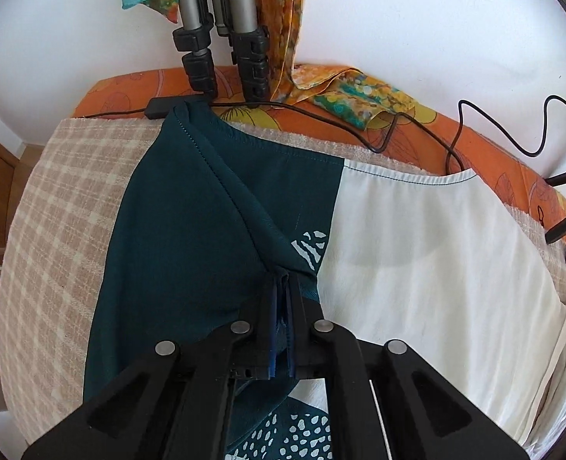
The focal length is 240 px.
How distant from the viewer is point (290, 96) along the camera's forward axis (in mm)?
161

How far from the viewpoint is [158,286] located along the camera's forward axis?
0.119 m

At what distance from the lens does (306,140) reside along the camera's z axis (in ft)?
0.511

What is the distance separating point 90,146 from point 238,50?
177 millimetres

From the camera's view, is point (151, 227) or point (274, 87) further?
point (274, 87)

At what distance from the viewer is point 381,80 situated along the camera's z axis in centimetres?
16.4

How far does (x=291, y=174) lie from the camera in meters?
0.149

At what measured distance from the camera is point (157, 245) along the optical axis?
0.125 metres

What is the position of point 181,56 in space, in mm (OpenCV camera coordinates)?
(-112, -192, 197)

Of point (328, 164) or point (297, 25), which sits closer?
point (297, 25)

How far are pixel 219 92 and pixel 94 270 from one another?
0.180m

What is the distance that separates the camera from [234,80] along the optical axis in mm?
188

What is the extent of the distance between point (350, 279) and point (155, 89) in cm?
25.5

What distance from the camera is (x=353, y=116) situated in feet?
0.510

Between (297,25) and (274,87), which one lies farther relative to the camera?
(274,87)

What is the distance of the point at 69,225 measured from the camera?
0.146 meters

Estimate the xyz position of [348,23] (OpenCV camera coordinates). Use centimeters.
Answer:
(5.0, -15.2, 12.3)

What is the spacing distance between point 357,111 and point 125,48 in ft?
0.932

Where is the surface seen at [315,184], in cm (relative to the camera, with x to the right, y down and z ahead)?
(2.0, -2.8, 14.4)

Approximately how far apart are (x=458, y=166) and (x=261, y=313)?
0.183 m

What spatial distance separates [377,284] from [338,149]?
9.1cm
